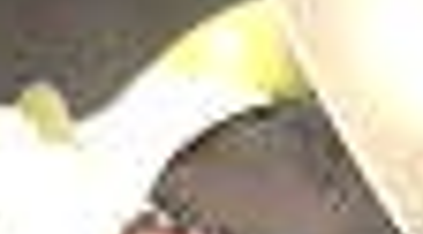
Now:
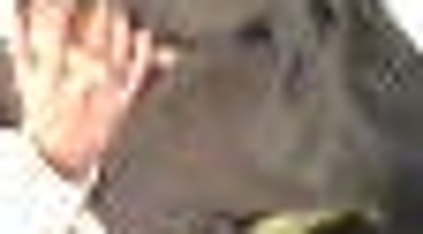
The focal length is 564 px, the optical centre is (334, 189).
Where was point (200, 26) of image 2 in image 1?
out of view
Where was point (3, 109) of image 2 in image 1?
out of view
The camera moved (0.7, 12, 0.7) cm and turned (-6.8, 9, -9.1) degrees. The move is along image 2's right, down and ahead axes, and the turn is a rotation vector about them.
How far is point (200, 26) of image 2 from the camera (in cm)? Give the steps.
In image 1: out of view, so can't triangulate
Estimated depth ~ 45.6 cm
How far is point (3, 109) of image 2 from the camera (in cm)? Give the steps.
In image 1: out of view, so can't triangulate
Estimated depth ~ 50.3 cm
